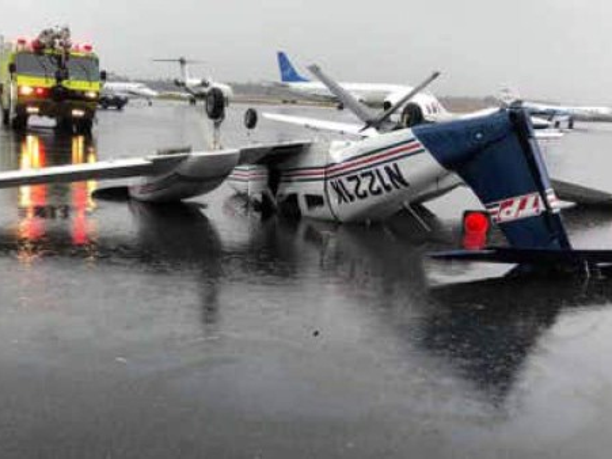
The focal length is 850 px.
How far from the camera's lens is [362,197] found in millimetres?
12257

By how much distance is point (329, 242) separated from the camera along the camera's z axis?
11.4 metres

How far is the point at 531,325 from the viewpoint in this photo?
25.1ft

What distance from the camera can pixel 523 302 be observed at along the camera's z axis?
27.7ft

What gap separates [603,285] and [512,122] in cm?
213

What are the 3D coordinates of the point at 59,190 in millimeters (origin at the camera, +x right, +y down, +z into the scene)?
(-4471, -700, 15453)

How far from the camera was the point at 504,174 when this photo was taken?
9.80 meters

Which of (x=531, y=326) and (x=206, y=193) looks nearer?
(x=531, y=326)

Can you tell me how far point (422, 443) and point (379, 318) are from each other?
276 centimetres

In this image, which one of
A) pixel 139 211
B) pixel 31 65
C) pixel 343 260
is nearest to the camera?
pixel 343 260

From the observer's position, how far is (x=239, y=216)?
13639 mm

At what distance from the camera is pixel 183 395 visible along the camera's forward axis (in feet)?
17.9

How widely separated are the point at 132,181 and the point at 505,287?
9812 mm

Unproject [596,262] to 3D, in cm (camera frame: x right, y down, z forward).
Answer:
(335, 38, 977)

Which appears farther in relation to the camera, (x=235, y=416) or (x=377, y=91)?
(x=377, y=91)

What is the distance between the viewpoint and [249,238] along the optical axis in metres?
11.6

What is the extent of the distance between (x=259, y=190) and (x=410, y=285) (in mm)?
5553

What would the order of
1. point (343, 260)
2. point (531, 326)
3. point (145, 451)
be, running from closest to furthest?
point (145, 451), point (531, 326), point (343, 260)

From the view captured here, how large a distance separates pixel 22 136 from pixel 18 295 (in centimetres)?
2299

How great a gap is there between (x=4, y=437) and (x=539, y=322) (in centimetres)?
487

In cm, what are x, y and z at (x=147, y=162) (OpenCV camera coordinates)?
(-229, -97, 1228)

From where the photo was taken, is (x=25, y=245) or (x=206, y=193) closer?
(x=25, y=245)

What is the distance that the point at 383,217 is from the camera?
12.8 m
